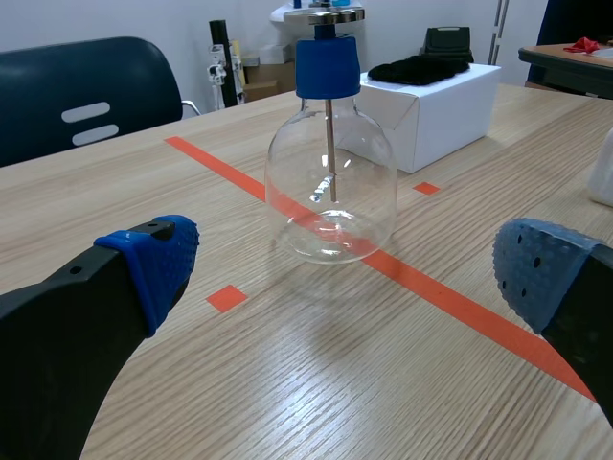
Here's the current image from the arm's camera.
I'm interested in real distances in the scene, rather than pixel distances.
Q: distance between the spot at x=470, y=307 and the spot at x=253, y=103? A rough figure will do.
52 cm.
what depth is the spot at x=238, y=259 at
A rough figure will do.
28 cm.
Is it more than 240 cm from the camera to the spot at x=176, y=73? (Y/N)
N.
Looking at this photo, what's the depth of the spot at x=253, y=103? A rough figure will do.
63 cm.
